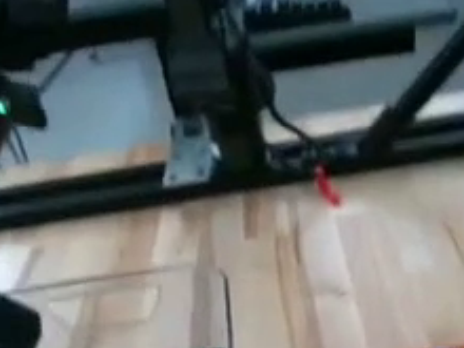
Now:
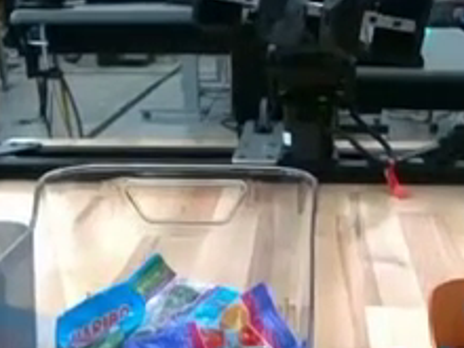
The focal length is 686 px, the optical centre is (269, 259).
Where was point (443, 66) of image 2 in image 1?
[372, 13]
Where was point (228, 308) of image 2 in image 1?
out of view
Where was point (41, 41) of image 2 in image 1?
out of view
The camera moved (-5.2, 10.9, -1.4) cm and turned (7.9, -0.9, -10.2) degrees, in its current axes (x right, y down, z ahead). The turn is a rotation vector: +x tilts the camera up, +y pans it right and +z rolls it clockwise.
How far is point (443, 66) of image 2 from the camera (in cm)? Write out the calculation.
Same point in image 1: (372, 13)
Lens distortion: small
Corrected for the turn = (372, 13) rotated by (-7.9, 0.9, 10.2) degrees = (411, 136)
Parallax in y = 136 − 66 = 70 px
Pixels from centre = 136 − 259 = -123 px
Depth = (focal length × move down − pixels from centre × move ahead) / parallax = (686 × 10.9 − (-123) × (-1.4)) / 70 = (7477.4 − 172.2) / 70 = 7305.2 / 70 = 104.4 cm
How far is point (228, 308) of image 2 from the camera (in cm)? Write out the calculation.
Same point in image 1: out of view, so can't triangulate
Estimated depth ≈ 38.4 cm
